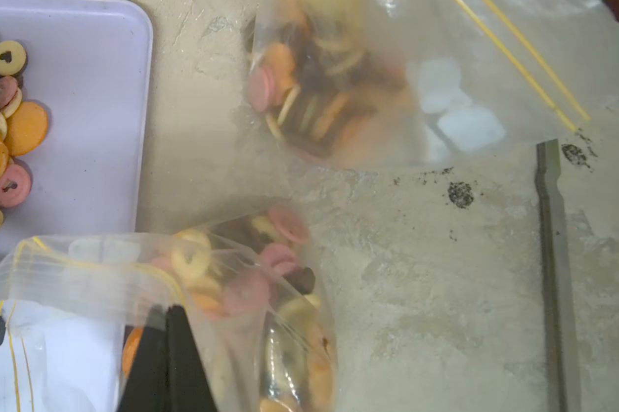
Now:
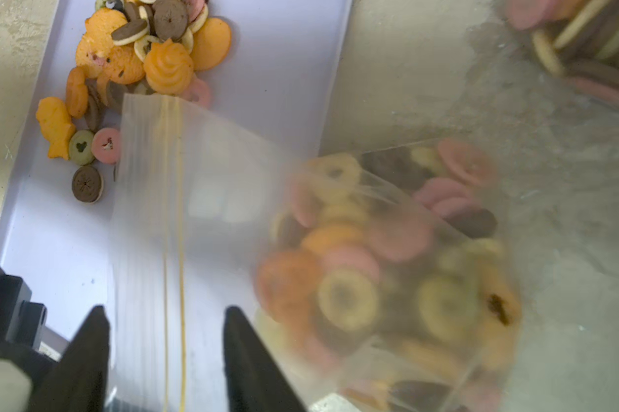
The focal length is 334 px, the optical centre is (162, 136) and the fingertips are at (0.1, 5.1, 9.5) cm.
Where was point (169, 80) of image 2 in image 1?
out of view
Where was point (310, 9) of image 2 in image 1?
[117, 95]
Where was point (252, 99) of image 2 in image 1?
[73, 180]
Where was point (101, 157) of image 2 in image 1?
out of view
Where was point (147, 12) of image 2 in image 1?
out of view
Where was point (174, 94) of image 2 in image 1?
out of view
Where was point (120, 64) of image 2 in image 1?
out of view
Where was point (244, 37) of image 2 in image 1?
[61, 120]
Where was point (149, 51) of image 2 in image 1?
out of view
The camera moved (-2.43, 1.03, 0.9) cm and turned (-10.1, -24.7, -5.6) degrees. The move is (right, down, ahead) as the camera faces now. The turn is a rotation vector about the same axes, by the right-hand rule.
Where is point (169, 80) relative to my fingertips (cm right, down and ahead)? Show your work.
Same point in image 1: out of view, so can't triangulate
Depth: about 25.1 cm
Right of the camera: about 0.5 cm
Down from the camera: about -4.0 cm
From the fingertips = (right, down, depth) - fingertips = (0.5, -4.0, 25.1) - (0.1, 5.1, 9.5) = (0.4, -9.1, 15.6) cm
Would closing now pinch that exact spot? no
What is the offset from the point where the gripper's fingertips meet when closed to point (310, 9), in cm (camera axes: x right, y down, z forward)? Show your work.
Same point in image 1: (117, 95)
Lens distortion: small
Corrected for the turn = (117, 95) rotated by (10.1, 24.7, 5.6) degrees = (273, 32)
Shift in x = 273 - 310 = -37 px
Pixels from centre = 273 - 162 = 111 px
Depth = (focal length * move right - pixels from centre * move ahead) / shift = (334 * (-2.43) - 111 * 0.9) / (-37) = (-811.62 - 99.9) / (-37) = -911.52 / (-37) = 24.6 cm
Right of the camera: about 10.9 cm
Down from the camera: about -8.8 cm
From the fingertips = (right, down, depth) - fingertips = (10.9, -8.8, 24.6) - (0.1, 5.1, 9.5) = (10.8, -13.9, 15.1) cm
Would closing now pinch that exact spot? no
